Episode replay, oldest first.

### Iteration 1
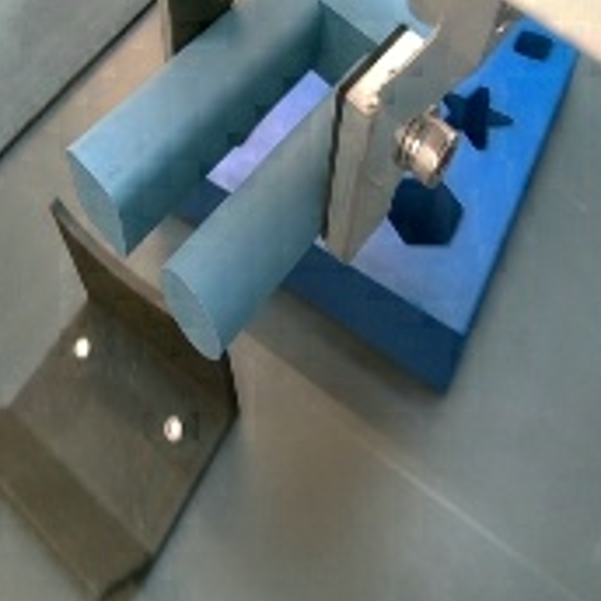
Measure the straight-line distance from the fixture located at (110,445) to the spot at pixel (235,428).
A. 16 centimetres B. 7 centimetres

B.

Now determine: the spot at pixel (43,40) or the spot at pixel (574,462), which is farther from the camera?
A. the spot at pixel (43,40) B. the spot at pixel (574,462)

A.

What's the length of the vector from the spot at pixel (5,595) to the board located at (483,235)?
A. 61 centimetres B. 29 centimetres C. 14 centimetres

B.


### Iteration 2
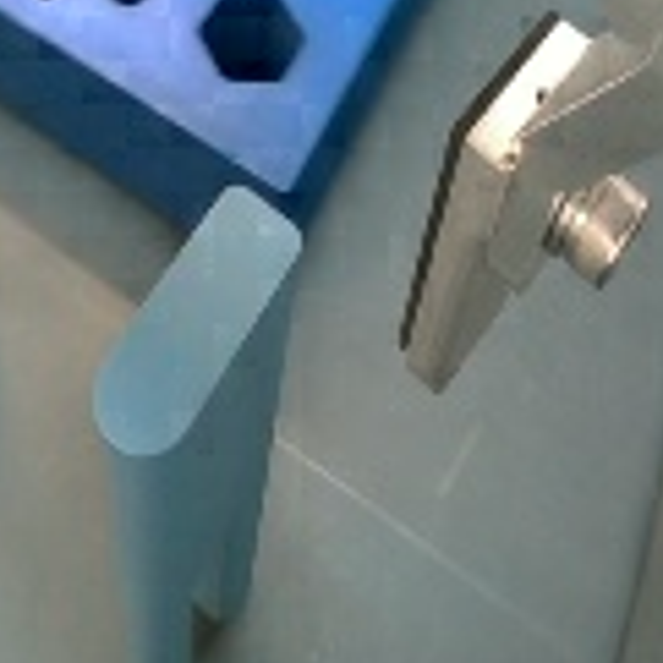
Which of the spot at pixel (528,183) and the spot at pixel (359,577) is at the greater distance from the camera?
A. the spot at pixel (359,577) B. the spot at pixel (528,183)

A.

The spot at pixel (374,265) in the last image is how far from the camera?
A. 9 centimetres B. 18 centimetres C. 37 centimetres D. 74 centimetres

C.

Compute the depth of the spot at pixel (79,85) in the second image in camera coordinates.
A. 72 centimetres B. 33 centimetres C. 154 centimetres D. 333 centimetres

B.

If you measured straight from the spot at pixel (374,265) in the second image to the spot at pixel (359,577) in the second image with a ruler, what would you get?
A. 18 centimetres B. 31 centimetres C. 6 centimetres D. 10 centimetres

D.

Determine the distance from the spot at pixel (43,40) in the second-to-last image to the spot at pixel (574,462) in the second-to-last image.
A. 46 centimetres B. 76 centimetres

A.

